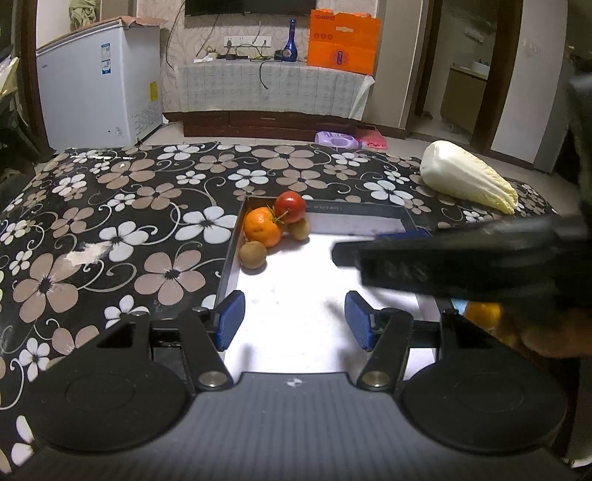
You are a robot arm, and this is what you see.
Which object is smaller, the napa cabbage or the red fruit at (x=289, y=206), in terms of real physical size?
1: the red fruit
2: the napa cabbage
1
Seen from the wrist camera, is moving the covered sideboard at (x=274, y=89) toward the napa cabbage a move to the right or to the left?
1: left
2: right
2
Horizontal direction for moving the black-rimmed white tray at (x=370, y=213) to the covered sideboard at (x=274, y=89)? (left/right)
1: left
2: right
1
